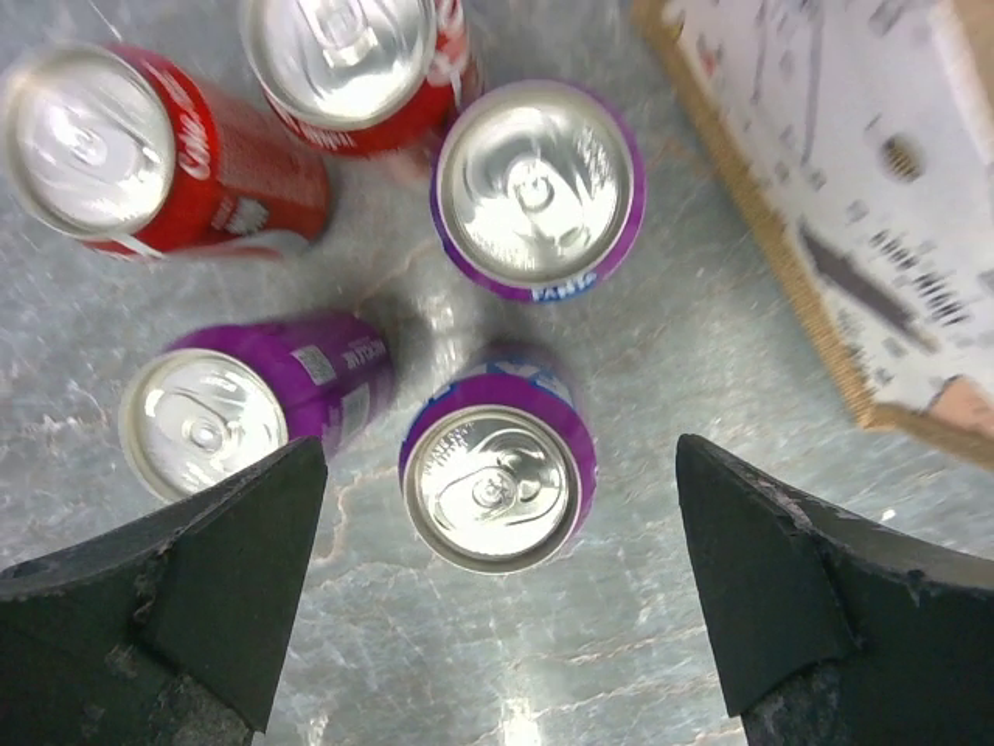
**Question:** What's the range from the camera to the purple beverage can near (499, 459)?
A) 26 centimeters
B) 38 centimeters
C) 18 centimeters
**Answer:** C

